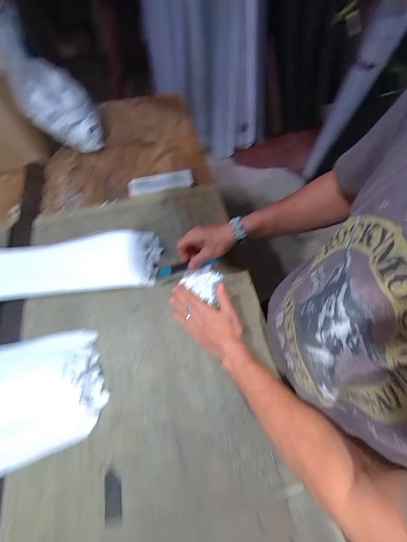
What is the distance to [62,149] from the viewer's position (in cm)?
76.6

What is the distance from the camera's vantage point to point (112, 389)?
1.435 feet

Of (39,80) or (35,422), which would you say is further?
(39,80)

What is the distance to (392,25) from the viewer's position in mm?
950

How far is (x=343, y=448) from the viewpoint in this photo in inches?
9.63

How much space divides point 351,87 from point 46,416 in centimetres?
168.5

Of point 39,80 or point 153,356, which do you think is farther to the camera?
point 39,80

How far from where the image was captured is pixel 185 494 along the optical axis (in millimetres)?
366

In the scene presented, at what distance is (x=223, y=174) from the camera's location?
1.747 meters

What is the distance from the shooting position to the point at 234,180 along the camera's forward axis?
1770 mm

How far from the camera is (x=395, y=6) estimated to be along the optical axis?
915 millimetres

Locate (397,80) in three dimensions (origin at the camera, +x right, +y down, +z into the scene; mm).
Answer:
(789, -772, 935)

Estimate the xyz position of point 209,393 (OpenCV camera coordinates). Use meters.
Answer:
(0.012, 0.233, 0.436)

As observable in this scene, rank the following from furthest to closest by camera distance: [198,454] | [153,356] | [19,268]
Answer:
[19,268] → [153,356] → [198,454]

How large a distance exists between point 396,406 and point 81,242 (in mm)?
614

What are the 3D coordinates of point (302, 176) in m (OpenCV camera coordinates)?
(0.673, -0.643, 1.569)

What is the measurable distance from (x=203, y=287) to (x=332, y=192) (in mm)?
309

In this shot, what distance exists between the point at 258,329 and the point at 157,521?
1.129ft

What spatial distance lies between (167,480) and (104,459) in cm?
11.2

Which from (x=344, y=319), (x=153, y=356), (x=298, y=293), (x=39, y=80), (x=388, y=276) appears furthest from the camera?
(x=39, y=80)

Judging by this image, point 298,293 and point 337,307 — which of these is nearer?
point 337,307

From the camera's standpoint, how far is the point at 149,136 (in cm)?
80.6

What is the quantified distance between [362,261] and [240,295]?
318 millimetres
